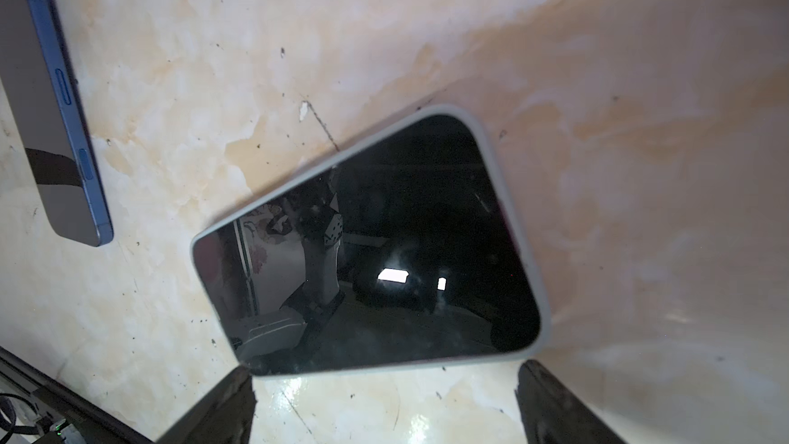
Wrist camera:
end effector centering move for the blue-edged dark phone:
Left: 7.5 inches, up: 2.7 inches
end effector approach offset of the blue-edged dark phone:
4.8 inches
